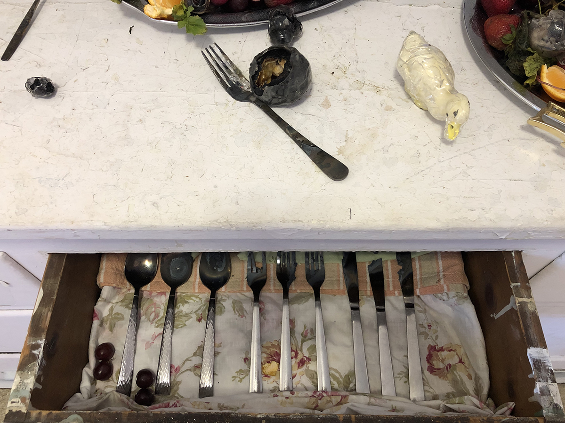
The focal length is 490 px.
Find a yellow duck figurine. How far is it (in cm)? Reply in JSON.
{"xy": [432, 83], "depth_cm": 49.8}
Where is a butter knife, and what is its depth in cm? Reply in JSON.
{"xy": [410, 327], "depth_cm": 57.1}
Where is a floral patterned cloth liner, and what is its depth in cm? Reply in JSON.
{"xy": [232, 344], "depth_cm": 57.7}
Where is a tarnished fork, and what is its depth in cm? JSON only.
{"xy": [246, 95], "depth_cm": 53.3}
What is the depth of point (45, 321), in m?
0.508
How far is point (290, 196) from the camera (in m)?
0.483
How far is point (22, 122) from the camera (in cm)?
52.1
